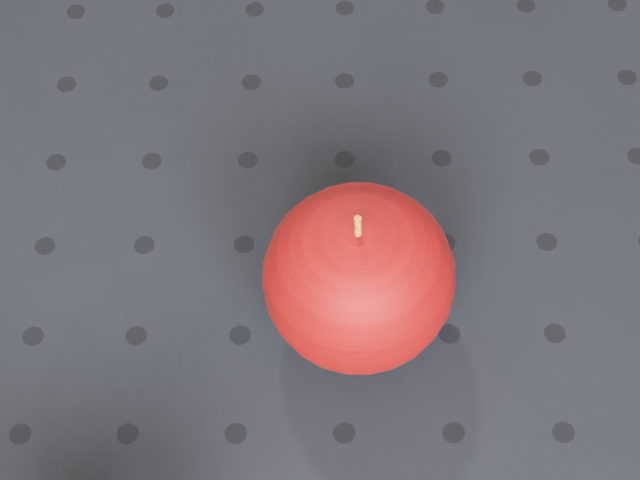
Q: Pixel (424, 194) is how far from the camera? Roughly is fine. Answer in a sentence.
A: Pixel (424, 194) lies at roughly 52 cm from the camera.
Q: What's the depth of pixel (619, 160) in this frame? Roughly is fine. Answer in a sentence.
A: The camera sees pixel (619, 160) at a depth of 52 cm.
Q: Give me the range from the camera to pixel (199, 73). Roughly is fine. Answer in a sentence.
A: The range from the camera to pixel (199, 73) is 55 cm.
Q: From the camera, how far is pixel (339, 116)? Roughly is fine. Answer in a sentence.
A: Pixel (339, 116) lies at roughly 54 cm from the camera.
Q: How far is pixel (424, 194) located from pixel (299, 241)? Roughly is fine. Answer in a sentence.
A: Measured point to point, pixel (424, 194) and pixel (299, 241) are 9 cm apart.
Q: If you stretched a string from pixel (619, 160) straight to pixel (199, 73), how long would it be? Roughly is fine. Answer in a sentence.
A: Between pixel (619, 160) and pixel (199, 73), the distance is 18 cm.
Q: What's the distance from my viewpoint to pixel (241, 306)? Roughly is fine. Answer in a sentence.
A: The depth at pixel (241, 306) is 50 cm.
